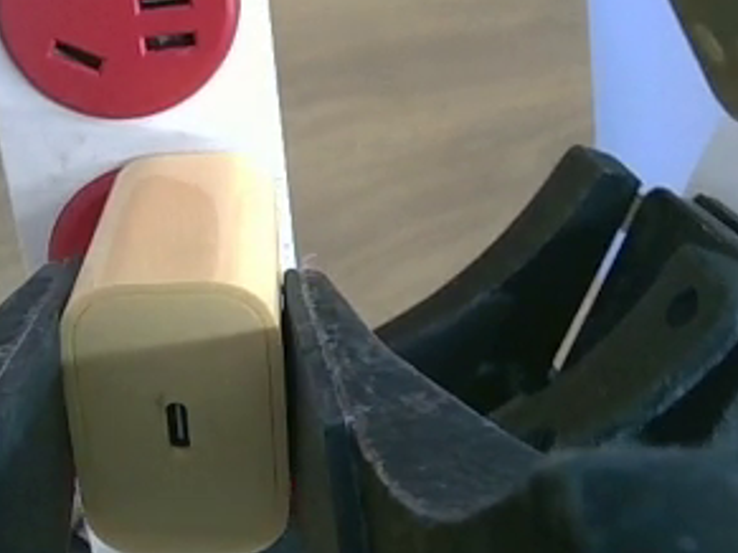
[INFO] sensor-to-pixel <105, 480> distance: 12.4 cm.
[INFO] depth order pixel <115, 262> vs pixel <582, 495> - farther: Pixel <115, 262>.
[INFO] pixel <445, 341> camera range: 22.0 cm.
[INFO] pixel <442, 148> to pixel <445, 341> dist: 35.4 cm.
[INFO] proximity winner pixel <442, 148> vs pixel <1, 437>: Pixel <1, 437>.
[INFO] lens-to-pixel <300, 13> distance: 46.6 cm.
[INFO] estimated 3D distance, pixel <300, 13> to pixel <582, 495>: 45.1 cm.
